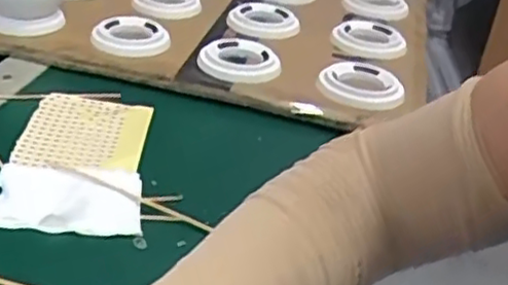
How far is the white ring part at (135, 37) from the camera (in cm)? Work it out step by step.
Opposite edges: (90, 37), (170, 37)
True size: about 7.5 cm
Size in the image = 170 - 90 = 80 px
Focal length: about 710 px
Distance from the camera = focal length * true size / size in the image = 710 * 7.5 / 80 = 66.6 cm
